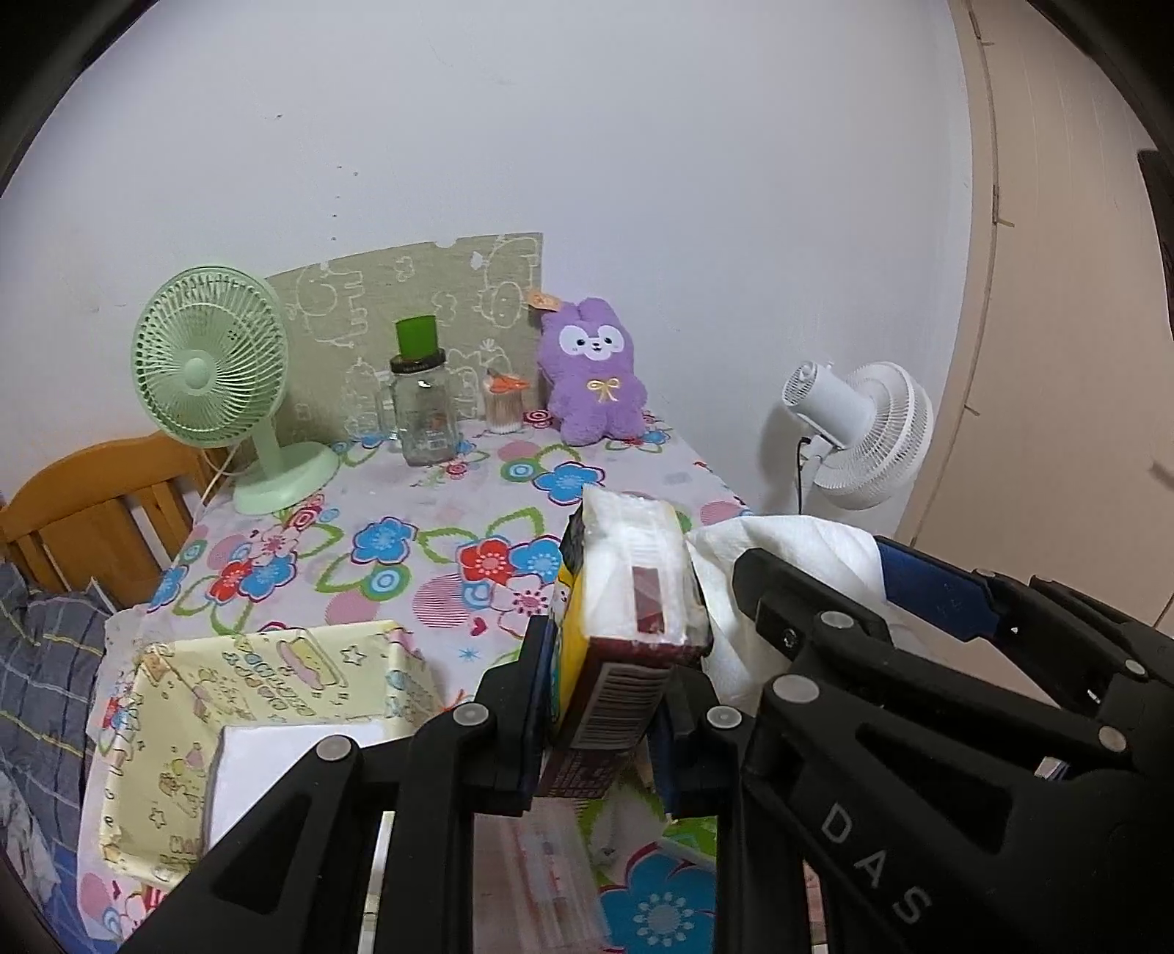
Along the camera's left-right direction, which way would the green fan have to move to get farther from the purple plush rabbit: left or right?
left
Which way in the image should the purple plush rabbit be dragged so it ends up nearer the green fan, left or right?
left
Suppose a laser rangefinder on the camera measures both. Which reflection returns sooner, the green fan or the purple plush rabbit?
the green fan
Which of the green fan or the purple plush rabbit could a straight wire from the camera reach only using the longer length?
the purple plush rabbit
